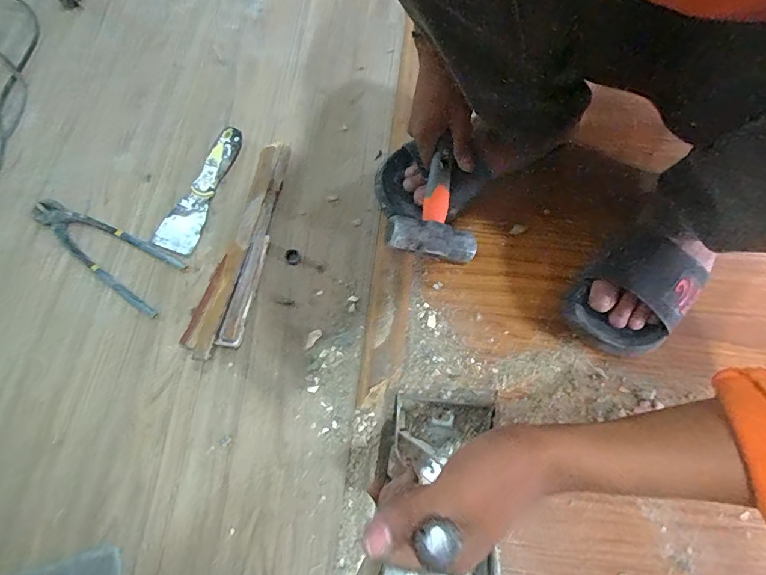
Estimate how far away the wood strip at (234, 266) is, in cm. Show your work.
Opposite edges: (288, 146), (196, 359)
Actual size across the line of sight ≈ 29.6 cm
Apparent size = √((288 − 196)² + (359 − 146)²) = 232 px
Focal length ≈ 430 px
Distance from the camera = focal length × actual size / apparent size = 430 × 29.6 / 232 = 54.9 cm
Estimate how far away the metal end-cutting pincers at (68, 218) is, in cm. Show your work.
Opposite edges: (34, 207), (187, 268)
Actual size across the line of sight ≈ 21.2 cm
Apparent size = √((187 − 34)² + (268 − 207)²) = 165 px
Distance from the camera = focal length × actual size / apparent size = 430 × 21.2 / 165 = 55.2 cm
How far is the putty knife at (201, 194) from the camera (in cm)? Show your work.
Opposite edges: (241, 132), (163, 249)
Actual size across the line of sight ≈ 19.1 cm
Apparent size = √((241 − 163)² + (249 − 132)²) = 141 px
Distance from the camera = focal length × actual size / apparent size = 430 × 19.1 / 141 = 58.2 cm
